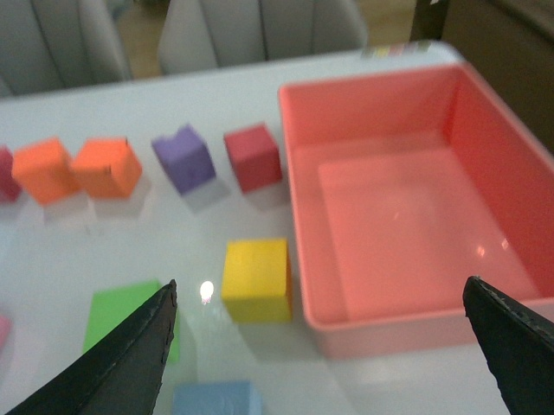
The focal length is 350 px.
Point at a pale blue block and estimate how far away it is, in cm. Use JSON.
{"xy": [223, 398], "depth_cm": 27.4}
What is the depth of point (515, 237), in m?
0.38
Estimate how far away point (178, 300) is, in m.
0.40
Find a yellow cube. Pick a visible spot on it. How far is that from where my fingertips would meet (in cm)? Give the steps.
Where the fingertips would meet: at (304, 289), depth ≈ 10.0 cm
Yellow cube: at (256, 290), depth ≈ 32.7 cm
Forward = object depth - fingertip depth = 32.7 - 10.0 = 22.7 cm
Right of the fingertips ≈ -2.8 cm
Down from the fingertips ≈ 5.2 cm
Distance = √(forward² + right² + down²) = √(22.7² + (-2.8)² + 5.2²) = 23.5 cm
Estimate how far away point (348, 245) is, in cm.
42.8
